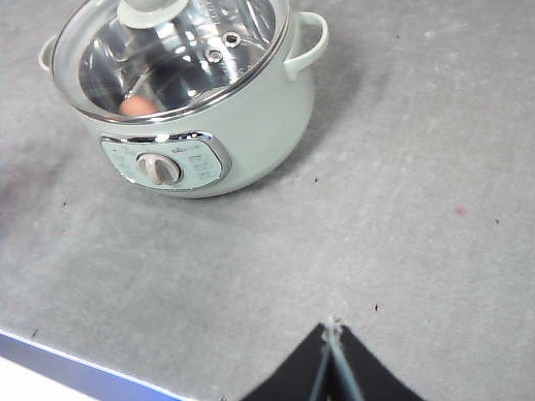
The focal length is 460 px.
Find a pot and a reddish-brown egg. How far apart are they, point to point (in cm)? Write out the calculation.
Pot: at (202, 131), depth ~ 41.7 cm
Reddish-brown egg: at (139, 104), depth ~ 50.5 cm
Difference across the image ~ 10.5 cm
Depth difference = 50.5 - 41.7 = 8.8 cm
Distance = sqrt(difference across the image**2 + depth difference**2) = sqrt(10.5**2 + 8.8**2) = 13.7 cm
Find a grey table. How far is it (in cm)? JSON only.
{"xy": [462, 203], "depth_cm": 47.2}
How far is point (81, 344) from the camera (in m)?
0.457
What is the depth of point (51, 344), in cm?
46.2
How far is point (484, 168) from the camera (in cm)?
48.7
